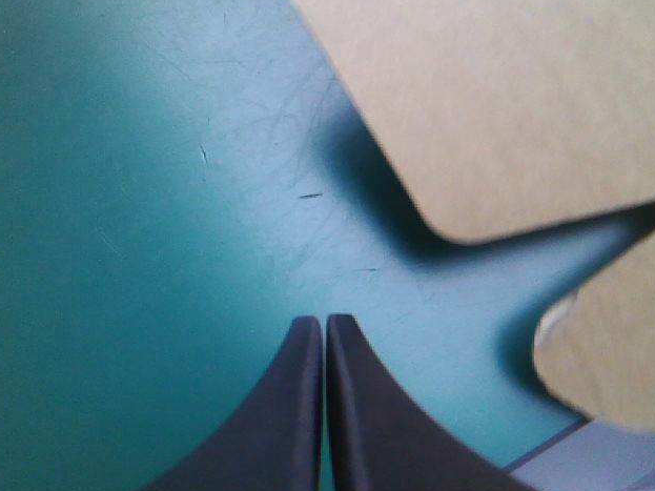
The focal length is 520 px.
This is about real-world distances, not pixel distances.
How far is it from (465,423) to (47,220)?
0.588ft

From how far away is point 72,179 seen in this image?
0.213 m

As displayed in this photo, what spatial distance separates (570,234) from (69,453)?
204 mm

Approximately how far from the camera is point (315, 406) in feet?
0.290

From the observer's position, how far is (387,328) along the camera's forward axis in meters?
0.201

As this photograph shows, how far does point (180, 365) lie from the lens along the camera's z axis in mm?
197

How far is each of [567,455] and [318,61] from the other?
18.1 cm

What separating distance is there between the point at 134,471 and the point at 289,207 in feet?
0.366

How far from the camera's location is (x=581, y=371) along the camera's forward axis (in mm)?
188

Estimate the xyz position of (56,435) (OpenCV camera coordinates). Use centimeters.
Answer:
(-9.8, 6.9, 19.3)

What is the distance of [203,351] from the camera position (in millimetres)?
199

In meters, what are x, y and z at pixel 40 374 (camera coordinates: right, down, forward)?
(-0.107, 0.048, 0.197)

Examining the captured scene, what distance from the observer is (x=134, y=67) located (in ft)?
0.728

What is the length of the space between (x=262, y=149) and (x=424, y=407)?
4.69 inches

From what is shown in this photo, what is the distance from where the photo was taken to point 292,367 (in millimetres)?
93

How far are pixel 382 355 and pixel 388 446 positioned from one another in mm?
130

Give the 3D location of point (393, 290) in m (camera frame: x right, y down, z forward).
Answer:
(0.026, 0.018, 0.204)

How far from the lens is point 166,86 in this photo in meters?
0.221
